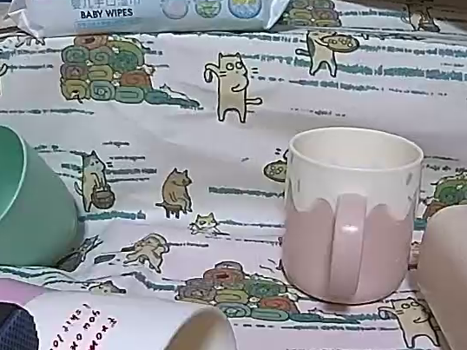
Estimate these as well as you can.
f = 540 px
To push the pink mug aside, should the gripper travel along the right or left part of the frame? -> Right.
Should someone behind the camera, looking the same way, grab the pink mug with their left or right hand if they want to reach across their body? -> Left.
